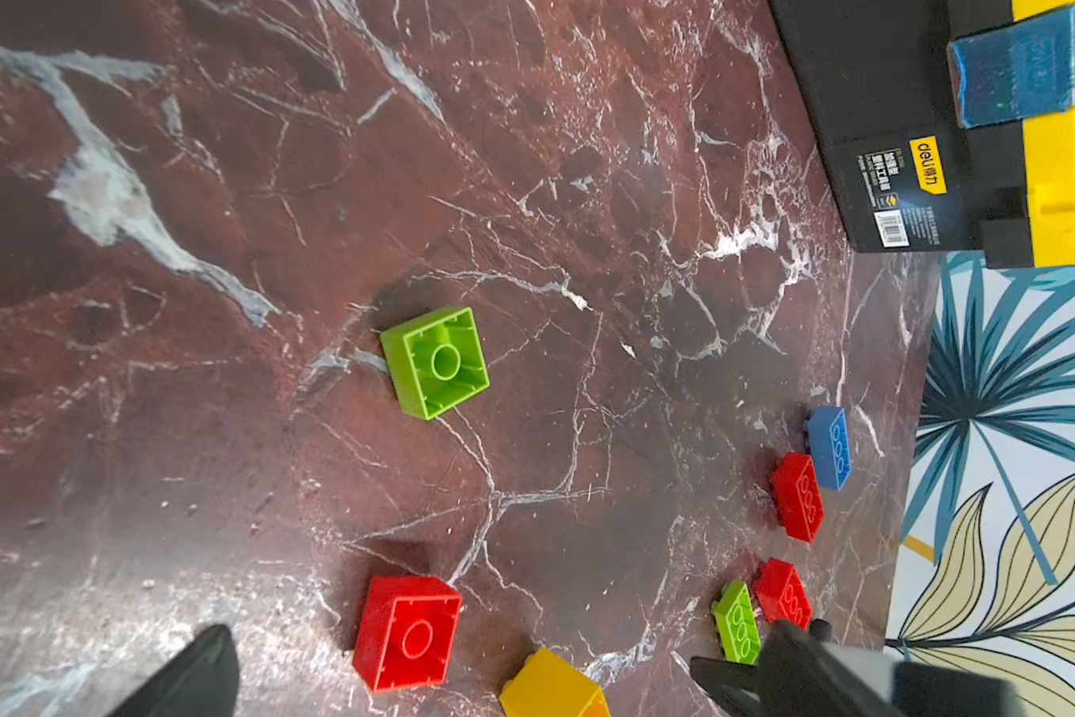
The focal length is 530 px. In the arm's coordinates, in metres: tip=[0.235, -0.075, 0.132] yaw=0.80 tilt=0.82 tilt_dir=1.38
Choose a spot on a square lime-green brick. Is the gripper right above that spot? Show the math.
Square lime-green brick: pixel (434, 352)
Where the gripper would land: (268, 483)
Gap right in the image: about 0.054 m
Gap up in the image: about 0.041 m
Image right, in the arm's axes = (cos(yaw), sin(yaw)) = (cos(0.80), sin(0.80)) = (0.697, 0.717)
Image up, in the arm's axes = (-sin(yaw), cos(yaw)) = (-0.717, 0.697)
Move = gap right * image right + gap up * image up = 0.054 * (0.697, 0.717) + 0.041 * (-0.717, 0.697) = (0.008, 0.067) m
Target = tip + move = (0.235, -0.075) + (0.008, 0.067) = (0.243, -0.008) m
Distance to move = sqrt(0.008^2 + 0.067^2) = 0.067 m
Lined up (within 0.02 m)? 0.067 >= 0.02, so no
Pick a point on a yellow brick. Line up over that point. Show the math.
Yellow brick: pixel (550, 698)
Where the gripper would land: (268, 483)
Gap right in the image: about 0.113 m
Gap up in the image: about -0.111 m
Image right, in the arm's axes = (cos(yaw), sin(yaw)) = (cos(0.80), sin(0.80)) = (0.697, 0.717)
Image up, in the arm's axes = (-sin(yaw), cos(yaw)) = (-0.717, 0.697)
Move = gap right * image right + gap up * image up = 0.113 * (0.697, 0.717) + (-0.111) * (-0.717, 0.697) = (0.158, 0.004) m
Target = tip + move = (0.235, -0.075) + (0.158, 0.004) = (0.393, -0.071) m
Distance to move = sqrt(0.158^2 + 0.004^2) = 0.158 m
Already lined up (within 0.02 m)? 0.158 >= 0.02, so no
